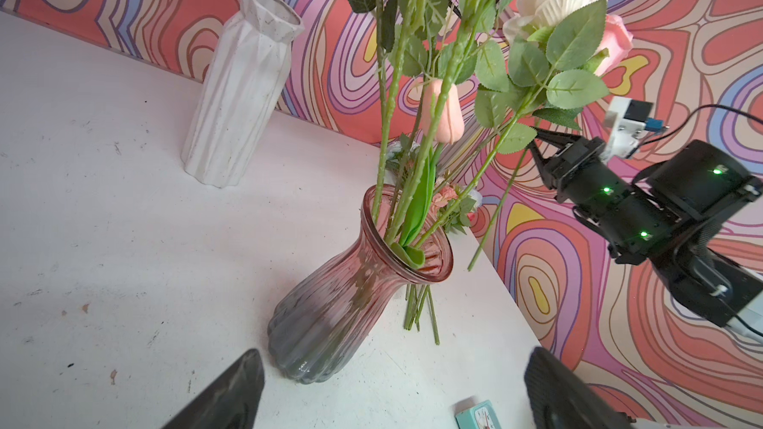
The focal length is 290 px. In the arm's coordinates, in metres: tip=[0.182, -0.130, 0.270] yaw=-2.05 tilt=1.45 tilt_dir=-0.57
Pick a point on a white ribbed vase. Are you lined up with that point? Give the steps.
White ribbed vase: pixel (240, 88)
Going straight down, the gripper lands: below the picture
Error right in the picture ≈ -0.141 m
Error up in the picture ≈ 0.297 m
Picture right, in the arm's axes = (cos(yaw), sin(yaw)) = (cos(-2.05), sin(-2.05)) = (-0.461, -0.887)
Picture up, in the arm's axes = (-sin(yaw), cos(yaw)) = (0.887, -0.461)
Move = error right * picture right + error up * picture up = -0.141 * (-0.461, -0.887) + 0.297 * (0.887, -0.461) = (0.328, -0.012) m
Target = tip + move = (0.182, -0.130) + (0.328, -0.012) = (0.510, -0.142) m
Distance to move = sqrt(0.328^2 + (-0.012)^2) = 0.328 m
Lined up (within 0.02 m)? 0.328 >= 0.02, so no
